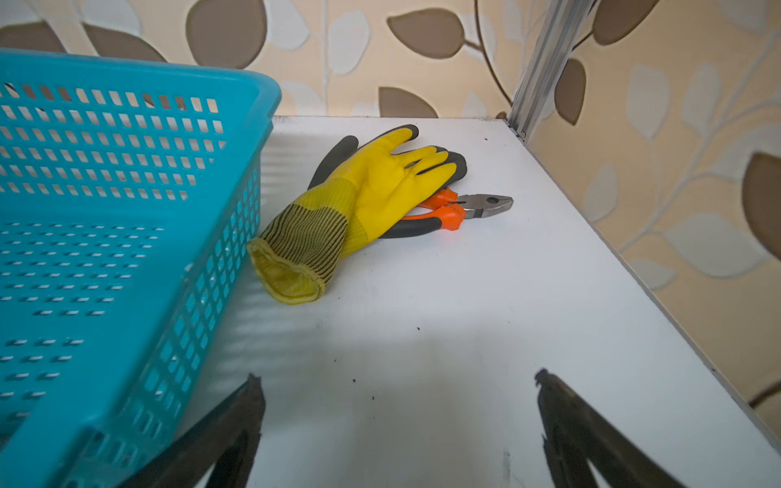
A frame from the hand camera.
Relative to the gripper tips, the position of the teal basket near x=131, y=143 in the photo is higher.
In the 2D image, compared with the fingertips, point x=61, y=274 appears higher.
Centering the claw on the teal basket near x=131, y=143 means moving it 19.8 centimetres left and 5.7 centimetres up.
